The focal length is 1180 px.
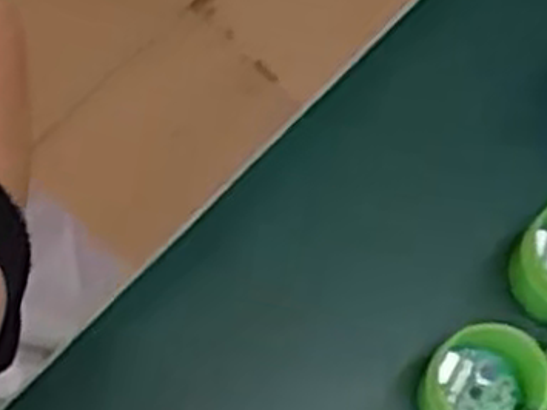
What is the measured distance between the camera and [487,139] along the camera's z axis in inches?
13.64

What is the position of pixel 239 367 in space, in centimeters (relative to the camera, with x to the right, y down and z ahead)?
(-0.9, 4.5, 32.2)

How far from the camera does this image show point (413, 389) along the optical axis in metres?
0.321

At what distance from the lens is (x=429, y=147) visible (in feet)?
1.132

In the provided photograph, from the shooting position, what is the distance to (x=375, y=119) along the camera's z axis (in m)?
0.348

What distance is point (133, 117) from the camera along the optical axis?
3.396ft

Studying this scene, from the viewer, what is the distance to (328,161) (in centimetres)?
34.4

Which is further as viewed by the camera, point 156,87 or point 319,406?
point 156,87

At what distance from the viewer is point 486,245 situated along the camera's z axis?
33.6 centimetres

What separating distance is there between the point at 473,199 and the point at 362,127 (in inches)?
1.52

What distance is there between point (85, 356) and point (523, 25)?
162 mm

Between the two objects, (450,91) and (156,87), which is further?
(156,87)

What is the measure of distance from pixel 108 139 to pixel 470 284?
741 mm

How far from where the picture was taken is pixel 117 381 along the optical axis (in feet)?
1.044

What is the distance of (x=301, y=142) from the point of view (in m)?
0.344

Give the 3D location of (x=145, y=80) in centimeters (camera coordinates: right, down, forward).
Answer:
(-11.0, -10.6, 102.0)

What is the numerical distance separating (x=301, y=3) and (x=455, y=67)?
0.668 meters

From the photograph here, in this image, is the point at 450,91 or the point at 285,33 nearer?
the point at 450,91

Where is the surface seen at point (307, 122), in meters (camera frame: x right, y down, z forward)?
(0.010, -0.024, 0.345)

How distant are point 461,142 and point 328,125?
0.128ft

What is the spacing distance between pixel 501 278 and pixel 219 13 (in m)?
0.707
